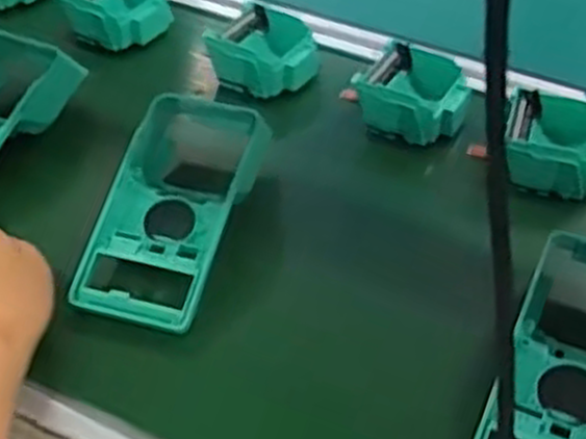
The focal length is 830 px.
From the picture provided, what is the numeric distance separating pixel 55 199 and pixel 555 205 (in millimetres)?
369

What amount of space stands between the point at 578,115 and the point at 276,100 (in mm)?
234

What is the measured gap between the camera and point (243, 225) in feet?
1.889

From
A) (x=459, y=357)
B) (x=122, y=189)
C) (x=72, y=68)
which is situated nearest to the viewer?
(x=459, y=357)

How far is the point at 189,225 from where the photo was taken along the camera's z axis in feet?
1.809

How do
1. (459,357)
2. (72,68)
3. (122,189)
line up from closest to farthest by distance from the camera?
(459,357) → (122,189) → (72,68)

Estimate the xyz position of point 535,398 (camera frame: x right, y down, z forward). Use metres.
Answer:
(0.135, 0.100, 0.464)

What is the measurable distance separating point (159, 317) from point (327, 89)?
0.280 metres

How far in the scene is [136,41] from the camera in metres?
0.728

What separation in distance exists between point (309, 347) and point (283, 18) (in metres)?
0.329

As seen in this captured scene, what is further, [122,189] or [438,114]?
[438,114]

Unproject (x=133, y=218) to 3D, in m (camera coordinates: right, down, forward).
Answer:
(-0.107, 0.000, 0.554)

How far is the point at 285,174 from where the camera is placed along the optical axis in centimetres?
61.3

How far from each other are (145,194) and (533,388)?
27.9 cm

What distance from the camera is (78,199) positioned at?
0.626 m

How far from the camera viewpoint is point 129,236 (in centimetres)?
54.3

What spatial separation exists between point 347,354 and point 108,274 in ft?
0.552

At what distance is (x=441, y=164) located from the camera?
642 mm

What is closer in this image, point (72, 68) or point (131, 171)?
point (131, 171)

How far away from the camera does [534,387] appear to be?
46.8cm

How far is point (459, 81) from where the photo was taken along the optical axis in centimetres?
66.7

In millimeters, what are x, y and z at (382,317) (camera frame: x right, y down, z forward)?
(56, 62, 522)
